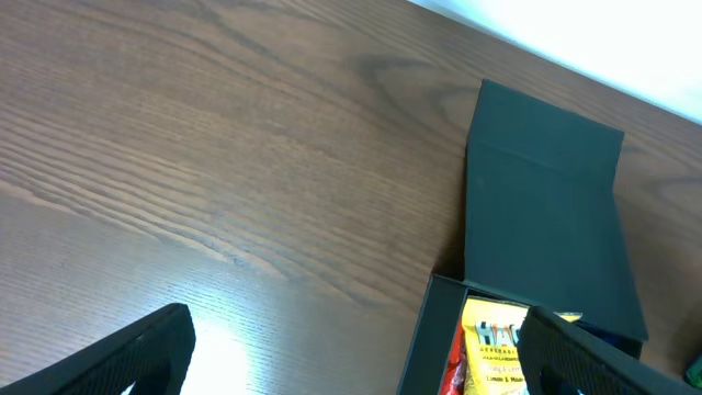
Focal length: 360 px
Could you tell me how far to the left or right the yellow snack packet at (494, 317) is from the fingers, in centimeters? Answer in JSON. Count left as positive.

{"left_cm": -13.3}

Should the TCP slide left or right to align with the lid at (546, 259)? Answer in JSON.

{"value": "right"}

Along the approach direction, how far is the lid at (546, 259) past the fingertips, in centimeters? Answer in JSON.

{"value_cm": 22.7}

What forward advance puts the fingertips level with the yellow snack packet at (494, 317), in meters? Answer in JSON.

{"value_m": 0.182}

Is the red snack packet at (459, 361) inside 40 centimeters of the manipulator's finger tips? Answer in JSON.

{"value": true}

